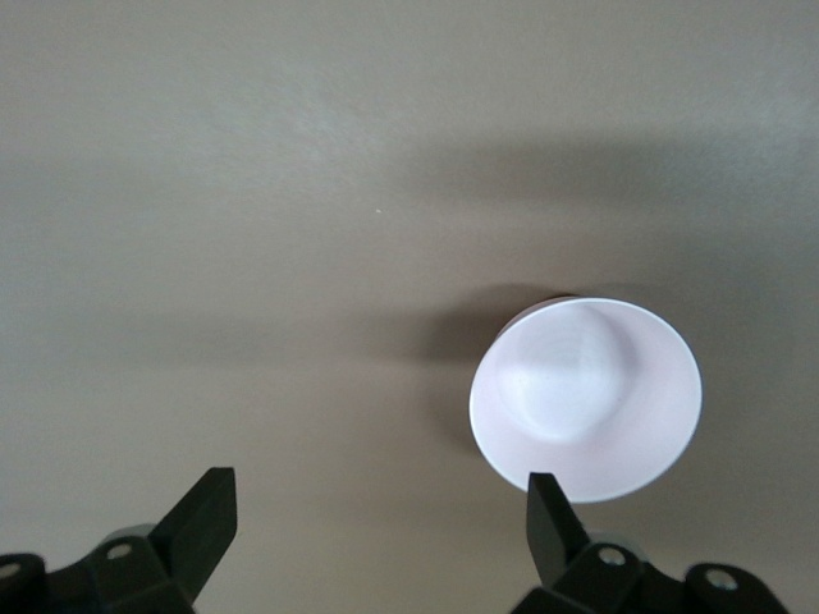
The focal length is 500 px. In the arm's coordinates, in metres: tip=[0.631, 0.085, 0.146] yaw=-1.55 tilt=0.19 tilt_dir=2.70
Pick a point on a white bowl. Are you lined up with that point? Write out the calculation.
White bowl: pixel (586, 397)
Going straight down, the gripper lands at: (416, 355)
Offset right in the image ≈ 0.103 m
Offset up in the image ≈ -0.027 m
Image right, in the arm's axes = (cos(yaw), sin(yaw)) = (cos(-1.55), sin(-1.55)) = (0.021, -1.000)
Image up, in the arm's axes = (-sin(yaw), cos(yaw)) = (1.000, 0.021)
Move = offset right × image right + offset up × image up = 0.103 × (0.021, -1.000) + (-0.027) × (1.000, 0.021) = (-0.025, -0.104) m
Target = tip + move = (0.631, 0.085) + (-0.025, -0.104) = (0.606, -0.019) m
Distance to move = √((-0.025)² + (-0.104)²) = 0.107 m
Lined up (within 0.02 m)? 0.107 ≥ 0.02, so no
